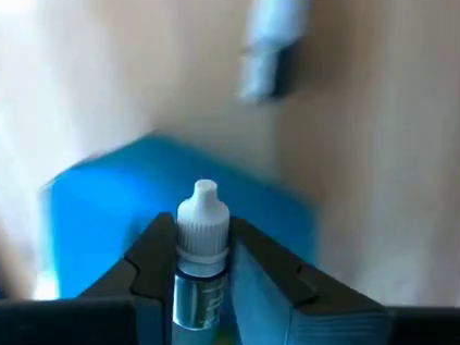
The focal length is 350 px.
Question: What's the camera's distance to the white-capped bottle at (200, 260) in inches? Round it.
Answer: The camera is 4 inches from the white-capped bottle at (200, 260).

